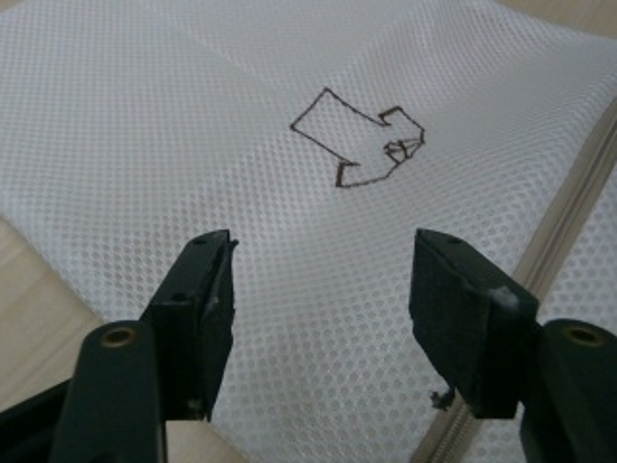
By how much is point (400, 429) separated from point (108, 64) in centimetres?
23.3

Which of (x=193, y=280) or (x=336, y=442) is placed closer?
(x=193, y=280)

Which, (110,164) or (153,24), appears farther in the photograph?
(153,24)

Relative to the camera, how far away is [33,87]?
0.716 ft

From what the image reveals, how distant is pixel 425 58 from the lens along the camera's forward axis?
0.244 m

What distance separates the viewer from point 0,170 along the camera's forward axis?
0.625ft

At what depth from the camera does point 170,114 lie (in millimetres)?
214

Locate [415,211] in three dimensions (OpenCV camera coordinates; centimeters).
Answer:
(4.8, -0.9, 19.0)

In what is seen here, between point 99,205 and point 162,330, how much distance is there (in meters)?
0.136

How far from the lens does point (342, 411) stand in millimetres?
142

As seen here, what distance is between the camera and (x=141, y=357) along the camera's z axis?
0.203 feet

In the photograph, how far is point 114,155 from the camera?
0.653 feet

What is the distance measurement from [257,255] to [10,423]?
0.123 meters

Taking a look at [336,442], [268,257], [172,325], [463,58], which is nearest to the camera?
[172,325]

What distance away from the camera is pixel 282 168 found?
0.200 metres

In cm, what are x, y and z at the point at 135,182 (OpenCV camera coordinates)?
(-8.1, -2.3, 19.2)

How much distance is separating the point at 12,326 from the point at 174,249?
6.8 centimetres

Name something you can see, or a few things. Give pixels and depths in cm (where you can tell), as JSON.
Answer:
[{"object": "zipper", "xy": [592, 164]}, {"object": "arrow", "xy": [359, 139], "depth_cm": 21.3}, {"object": "mesh", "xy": [170, 116]}]
